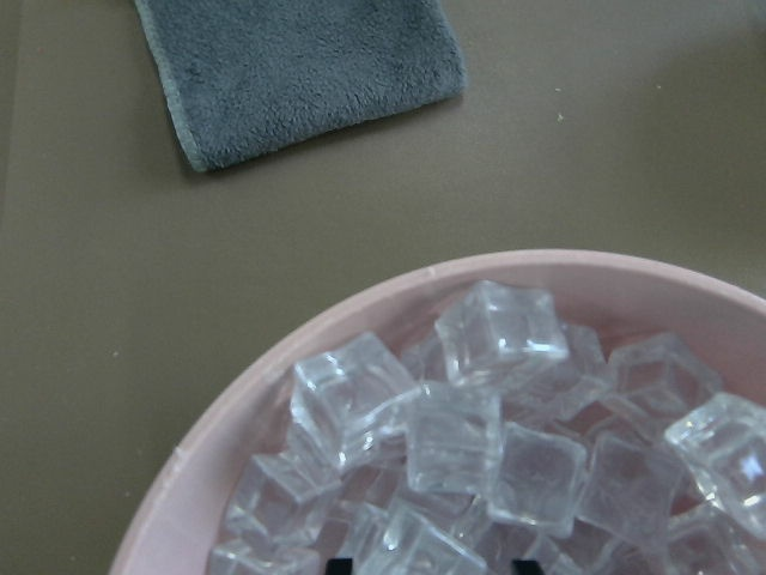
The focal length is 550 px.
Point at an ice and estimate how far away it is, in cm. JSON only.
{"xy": [535, 491], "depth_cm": 14.2}
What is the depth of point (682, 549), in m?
0.14
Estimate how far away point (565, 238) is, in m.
0.23
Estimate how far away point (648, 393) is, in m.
0.14
